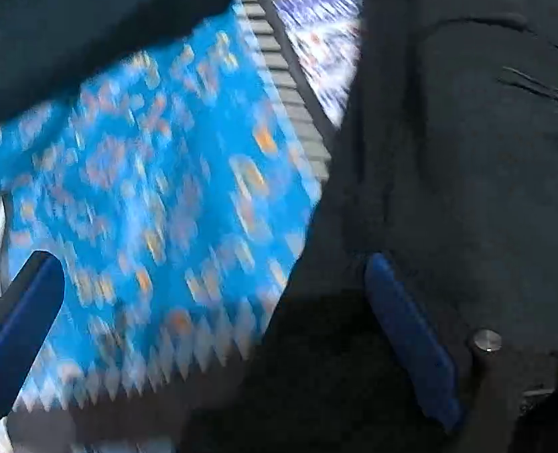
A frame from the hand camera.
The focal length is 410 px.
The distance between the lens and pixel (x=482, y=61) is one hundred forty-two millimetres.
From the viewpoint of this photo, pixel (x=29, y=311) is eighty-five millimetres away.
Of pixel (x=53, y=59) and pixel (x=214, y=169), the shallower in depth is pixel (x=214, y=169).
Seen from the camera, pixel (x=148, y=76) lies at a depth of two hundred twenty-five millimetres.
